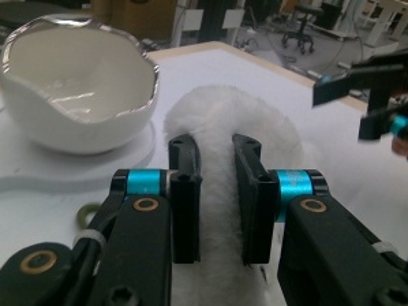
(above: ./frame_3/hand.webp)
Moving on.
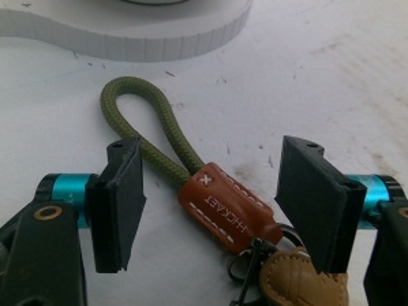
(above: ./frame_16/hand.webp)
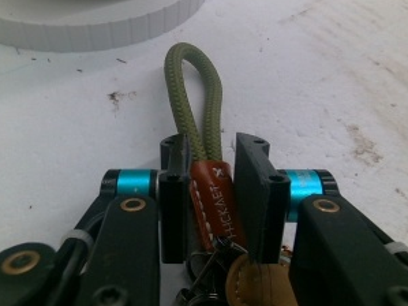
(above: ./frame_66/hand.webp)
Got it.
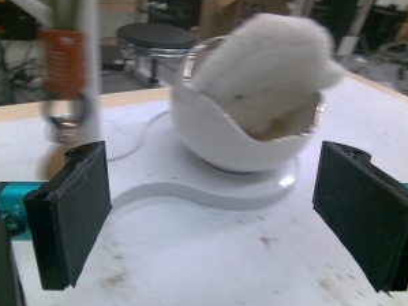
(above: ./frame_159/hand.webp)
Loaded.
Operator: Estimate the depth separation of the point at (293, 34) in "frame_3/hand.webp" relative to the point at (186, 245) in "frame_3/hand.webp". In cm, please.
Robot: 355.3 centimetres
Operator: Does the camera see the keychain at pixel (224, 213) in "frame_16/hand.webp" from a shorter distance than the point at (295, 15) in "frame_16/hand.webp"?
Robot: yes
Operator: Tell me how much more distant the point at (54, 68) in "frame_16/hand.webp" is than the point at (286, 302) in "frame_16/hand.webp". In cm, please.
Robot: 5.3 centimetres
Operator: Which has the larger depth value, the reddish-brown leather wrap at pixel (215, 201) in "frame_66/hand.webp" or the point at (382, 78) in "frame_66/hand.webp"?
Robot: the point at (382, 78) in "frame_66/hand.webp"
